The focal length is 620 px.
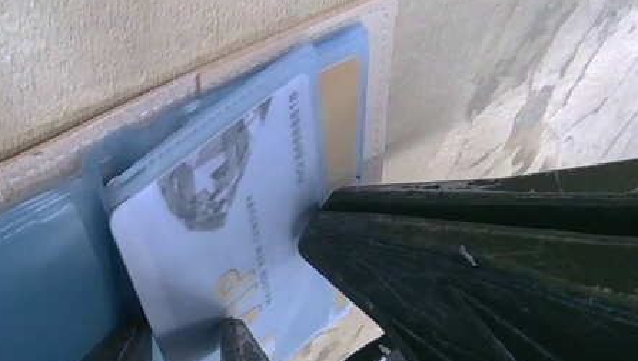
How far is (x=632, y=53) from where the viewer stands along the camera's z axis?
302mm

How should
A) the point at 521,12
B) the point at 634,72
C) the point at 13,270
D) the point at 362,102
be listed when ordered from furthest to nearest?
the point at 634,72 > the point at 521,12 > the point at 362,102 > the point at 13,270

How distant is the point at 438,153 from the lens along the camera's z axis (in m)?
0.214

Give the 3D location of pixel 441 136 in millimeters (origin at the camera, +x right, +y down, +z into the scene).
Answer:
(39, -14, 210)

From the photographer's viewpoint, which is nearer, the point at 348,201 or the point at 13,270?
the point at 13,270

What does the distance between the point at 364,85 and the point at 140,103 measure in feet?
0.199

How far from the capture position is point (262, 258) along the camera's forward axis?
0.489 ft

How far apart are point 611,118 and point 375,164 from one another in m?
0.196

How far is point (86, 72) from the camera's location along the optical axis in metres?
0.103

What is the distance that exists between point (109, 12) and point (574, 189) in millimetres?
95

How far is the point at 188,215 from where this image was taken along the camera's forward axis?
123 mm

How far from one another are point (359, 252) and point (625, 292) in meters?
0.053

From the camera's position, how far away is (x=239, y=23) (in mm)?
124

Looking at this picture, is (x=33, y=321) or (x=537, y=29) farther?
(x=537, y=29)

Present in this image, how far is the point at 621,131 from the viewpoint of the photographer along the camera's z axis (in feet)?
1.157

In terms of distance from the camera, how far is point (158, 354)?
0.466 ft

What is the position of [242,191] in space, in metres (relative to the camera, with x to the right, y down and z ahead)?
(-0.017, 0.002, 0.133)

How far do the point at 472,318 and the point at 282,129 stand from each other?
5.6 cm

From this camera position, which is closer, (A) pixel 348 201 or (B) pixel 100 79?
(B) pixel 100 79

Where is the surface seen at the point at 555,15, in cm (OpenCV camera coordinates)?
(7.7, -5.4, 22.4)

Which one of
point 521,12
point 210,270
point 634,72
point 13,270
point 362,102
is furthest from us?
point 634,72

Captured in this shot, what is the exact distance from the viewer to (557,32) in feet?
0.763

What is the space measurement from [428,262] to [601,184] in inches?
1.41
